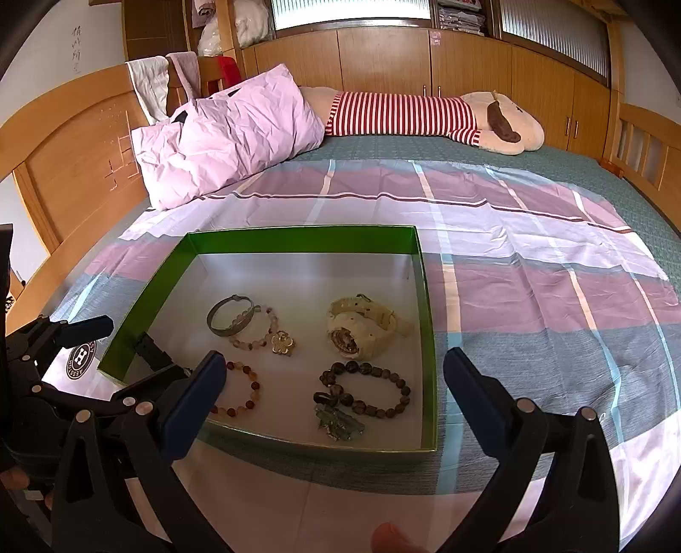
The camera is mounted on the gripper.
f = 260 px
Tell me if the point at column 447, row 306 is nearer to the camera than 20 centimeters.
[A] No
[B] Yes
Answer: [A]
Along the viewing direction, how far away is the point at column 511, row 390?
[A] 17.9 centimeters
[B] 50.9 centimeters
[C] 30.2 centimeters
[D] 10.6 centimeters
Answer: [A]
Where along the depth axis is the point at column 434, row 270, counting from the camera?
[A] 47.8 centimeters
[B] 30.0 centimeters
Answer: [B]
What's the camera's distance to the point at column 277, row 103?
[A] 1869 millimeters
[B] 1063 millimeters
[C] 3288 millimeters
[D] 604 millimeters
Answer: [D]
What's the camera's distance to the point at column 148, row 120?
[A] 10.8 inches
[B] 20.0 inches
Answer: [B]
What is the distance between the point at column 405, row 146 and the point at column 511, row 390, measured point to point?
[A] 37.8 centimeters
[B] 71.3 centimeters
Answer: [B]
